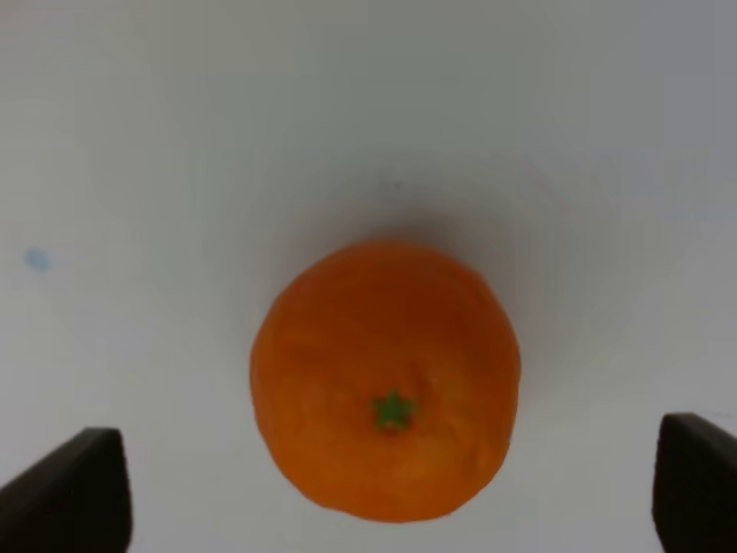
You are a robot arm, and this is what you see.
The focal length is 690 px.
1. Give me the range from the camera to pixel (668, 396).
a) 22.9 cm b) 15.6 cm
a
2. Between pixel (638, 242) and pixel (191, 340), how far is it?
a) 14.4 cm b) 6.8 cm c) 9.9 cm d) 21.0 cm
a
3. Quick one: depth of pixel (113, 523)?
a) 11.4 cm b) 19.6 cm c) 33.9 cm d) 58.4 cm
a
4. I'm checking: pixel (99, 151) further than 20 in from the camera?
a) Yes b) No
b
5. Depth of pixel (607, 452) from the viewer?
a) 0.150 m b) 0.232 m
b
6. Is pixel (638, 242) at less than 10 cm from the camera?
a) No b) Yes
a
